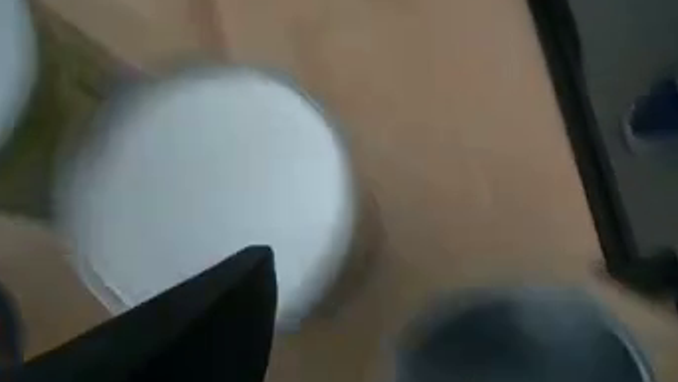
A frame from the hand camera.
<question>170mm — is the spot at (390, 20) closer than that to the camera? Return JSON.</question>
<answer>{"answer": false}</answer>
<question>Can you tell me whether the spot at (28, 207) or the spot at (442, 343) is closer to the camera? Return JSON.</question>
<answer>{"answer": "spot at (442, 343)"}</answer>
<question>What depth does the camera see the spot at (321, 191) at? Use mm. A rough figure will do. Return JSON.</question>
<answer>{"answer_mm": 156}</answer>
<question>The spot at (619, 279) is it farther from camera than the spot at (587, 367)? Return JSON.</question>
<answer>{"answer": true}</answer>
